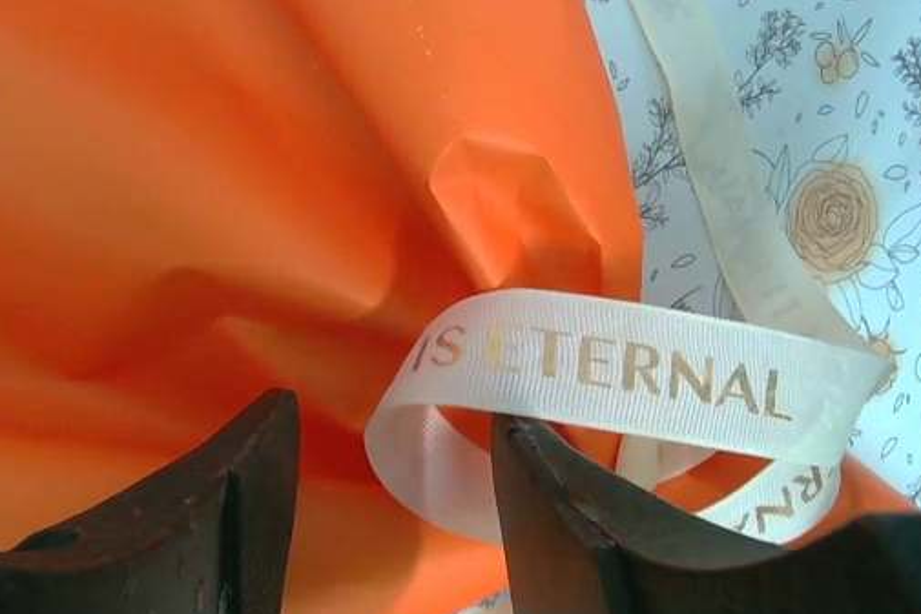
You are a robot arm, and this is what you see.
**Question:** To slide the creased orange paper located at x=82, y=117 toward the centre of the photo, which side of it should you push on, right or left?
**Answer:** left

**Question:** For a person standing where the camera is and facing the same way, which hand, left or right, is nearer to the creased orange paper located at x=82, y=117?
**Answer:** left

